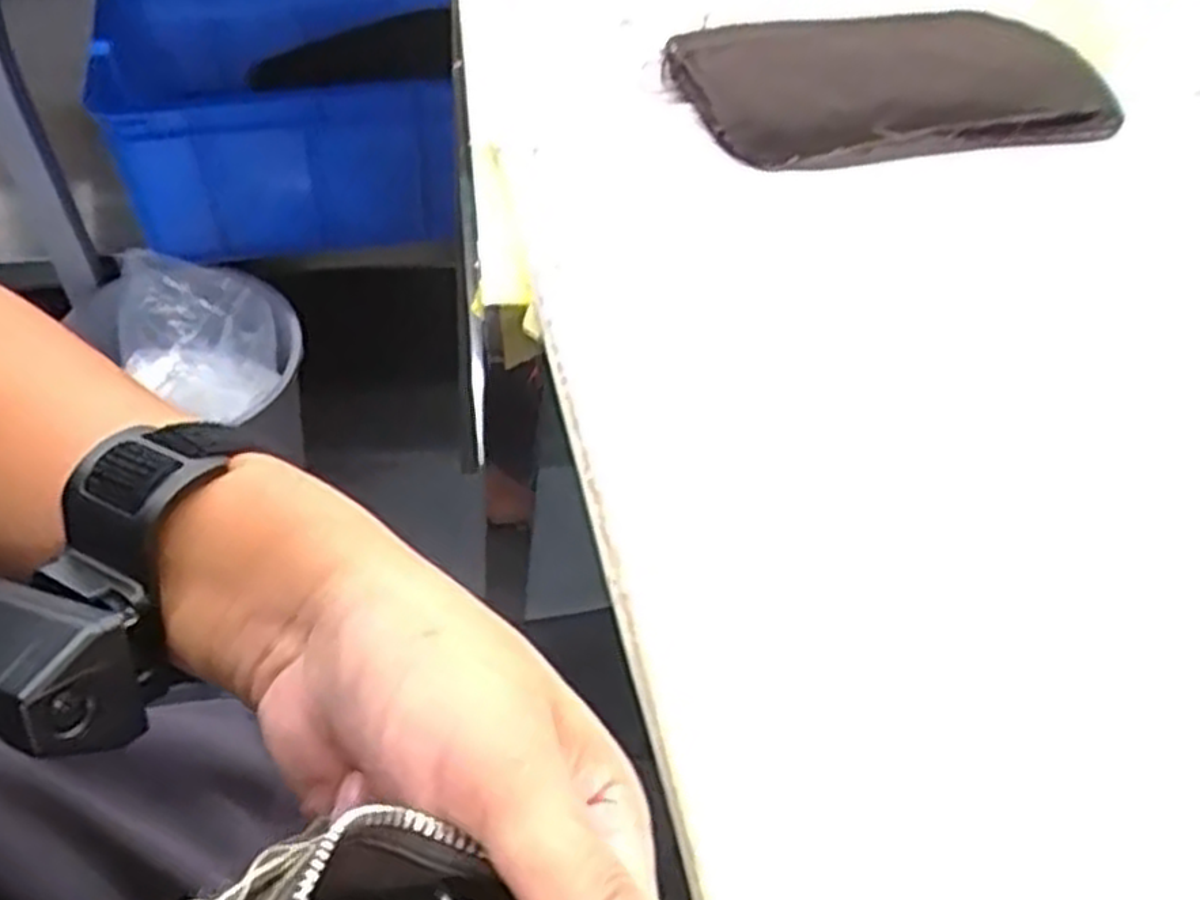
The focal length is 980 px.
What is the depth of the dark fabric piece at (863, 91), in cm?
51.2
